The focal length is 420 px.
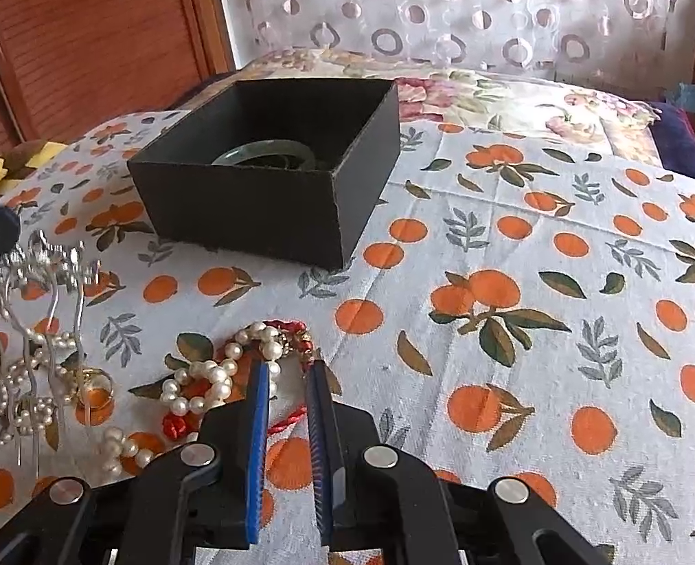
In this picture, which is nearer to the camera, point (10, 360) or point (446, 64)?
point (10, 360)

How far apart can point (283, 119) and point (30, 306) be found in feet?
0.716

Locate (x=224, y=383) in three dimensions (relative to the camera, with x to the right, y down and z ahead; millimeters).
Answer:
(-48, 40, 159)

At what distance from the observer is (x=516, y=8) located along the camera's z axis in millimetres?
1533

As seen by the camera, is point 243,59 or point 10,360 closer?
point 10,360

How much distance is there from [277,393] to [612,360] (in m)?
0.148

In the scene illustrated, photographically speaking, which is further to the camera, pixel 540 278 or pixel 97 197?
pixel 97 197

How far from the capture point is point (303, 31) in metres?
1.944

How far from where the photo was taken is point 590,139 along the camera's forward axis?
856 millimetres

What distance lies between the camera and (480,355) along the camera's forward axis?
171 mm

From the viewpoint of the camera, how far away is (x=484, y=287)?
198 millimetres

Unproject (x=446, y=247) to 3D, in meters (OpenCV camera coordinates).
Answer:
(0.053, -0.018, 0.219)

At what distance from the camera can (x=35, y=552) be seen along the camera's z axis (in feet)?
0.154

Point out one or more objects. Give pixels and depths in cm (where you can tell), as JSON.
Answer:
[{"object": "orange-print cloth", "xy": [530, 322], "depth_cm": 18.0}, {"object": "black open box", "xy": [269, 170], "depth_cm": 18.0}, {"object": "gold ring", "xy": [97, 383]}]

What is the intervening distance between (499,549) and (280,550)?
0.283 feet

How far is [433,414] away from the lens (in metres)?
0.154

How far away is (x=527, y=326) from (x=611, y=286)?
2.37 inches

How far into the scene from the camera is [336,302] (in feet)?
0.650
